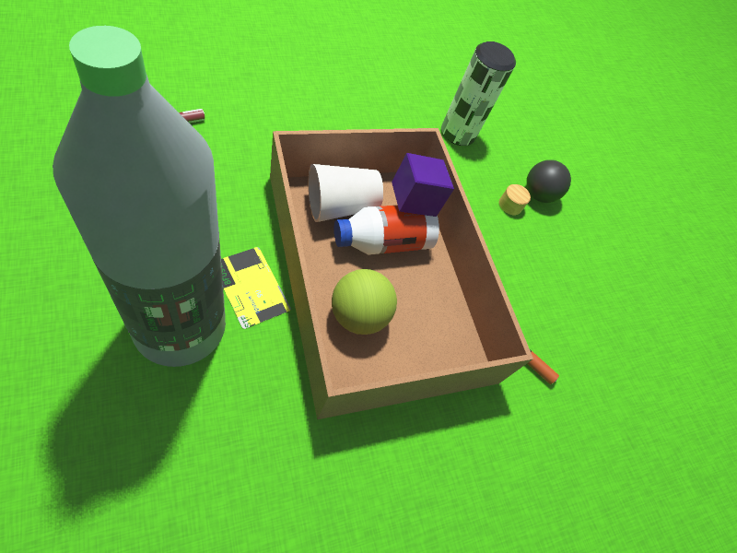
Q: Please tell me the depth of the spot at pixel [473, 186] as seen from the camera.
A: 0.674 m.
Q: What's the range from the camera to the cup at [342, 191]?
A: 0.543 m.
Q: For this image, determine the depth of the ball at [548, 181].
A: 0.642 m.
